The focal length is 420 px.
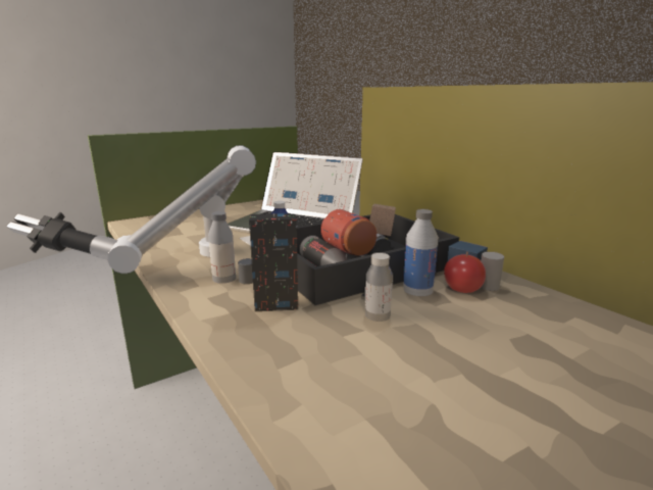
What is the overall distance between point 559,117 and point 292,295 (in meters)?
0.894

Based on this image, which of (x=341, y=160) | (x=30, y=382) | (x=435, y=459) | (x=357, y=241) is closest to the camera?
(x=435, y=459)

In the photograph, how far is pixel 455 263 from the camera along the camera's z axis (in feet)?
2.788

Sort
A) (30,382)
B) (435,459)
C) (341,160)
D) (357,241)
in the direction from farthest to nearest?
1. (30,382)
2. (341,160)
3. (357,241)
4. (435,459)

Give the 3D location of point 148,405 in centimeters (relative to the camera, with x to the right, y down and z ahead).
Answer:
(-62.2, 56.1, 147.9)

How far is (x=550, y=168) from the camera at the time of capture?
46.93 inches

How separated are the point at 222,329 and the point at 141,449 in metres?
0.832

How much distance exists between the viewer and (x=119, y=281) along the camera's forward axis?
1423 millimetres

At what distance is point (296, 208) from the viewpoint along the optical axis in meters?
1.405

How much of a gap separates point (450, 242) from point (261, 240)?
0.449 meters

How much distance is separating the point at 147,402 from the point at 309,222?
0.874m

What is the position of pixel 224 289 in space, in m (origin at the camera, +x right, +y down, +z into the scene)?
(-0.213, 0.093, 0.887)

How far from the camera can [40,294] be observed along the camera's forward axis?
2.299m

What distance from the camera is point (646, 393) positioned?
580 millimetres

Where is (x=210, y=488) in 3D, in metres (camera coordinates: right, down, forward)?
(-0.320, 0.672, 1.169)

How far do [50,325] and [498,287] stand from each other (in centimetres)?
201.7

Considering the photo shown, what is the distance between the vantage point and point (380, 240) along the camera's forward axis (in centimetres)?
98.2

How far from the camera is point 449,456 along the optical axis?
478mm

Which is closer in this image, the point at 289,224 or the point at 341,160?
the point at 289,224

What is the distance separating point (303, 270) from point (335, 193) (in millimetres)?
570

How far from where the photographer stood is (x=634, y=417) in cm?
53.7

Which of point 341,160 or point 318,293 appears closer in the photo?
point 318,293

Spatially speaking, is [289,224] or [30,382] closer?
[289,224]
